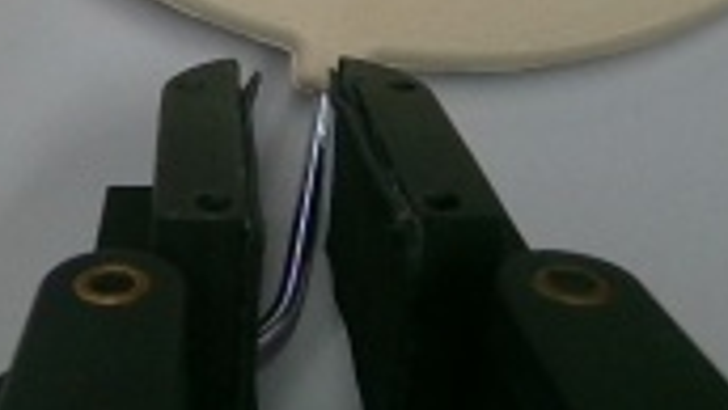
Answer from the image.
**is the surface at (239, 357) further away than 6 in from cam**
No.

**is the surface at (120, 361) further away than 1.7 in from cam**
Yes.

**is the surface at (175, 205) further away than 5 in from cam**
No.

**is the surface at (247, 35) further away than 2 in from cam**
Yes.

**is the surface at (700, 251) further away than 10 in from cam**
No.

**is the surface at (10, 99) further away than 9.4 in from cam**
No.

